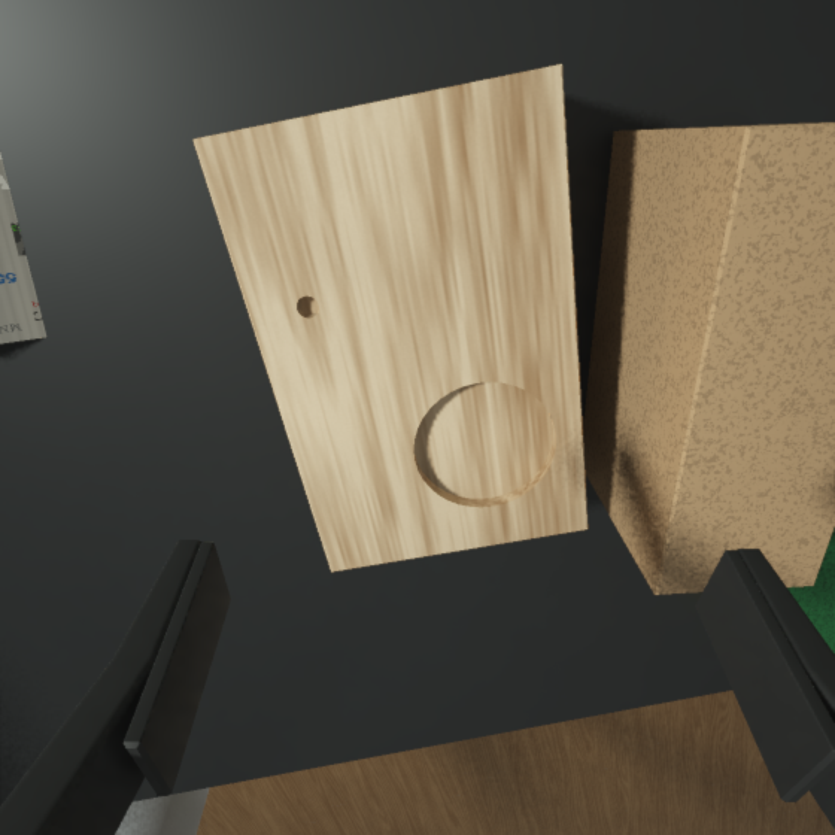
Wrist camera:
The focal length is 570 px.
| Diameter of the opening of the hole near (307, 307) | 7 mm |
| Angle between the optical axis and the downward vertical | 26 deg |
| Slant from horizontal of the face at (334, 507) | 0 deg |
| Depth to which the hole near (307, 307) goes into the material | 4 mm |
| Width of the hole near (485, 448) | 50 mm |
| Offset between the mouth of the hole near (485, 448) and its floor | 6 mm |
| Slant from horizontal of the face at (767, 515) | 0 deg |
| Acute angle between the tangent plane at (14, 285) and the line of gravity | 53 deg |
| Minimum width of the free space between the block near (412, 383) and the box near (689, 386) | 14 mm |
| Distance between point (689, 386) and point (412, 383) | 83 mm |
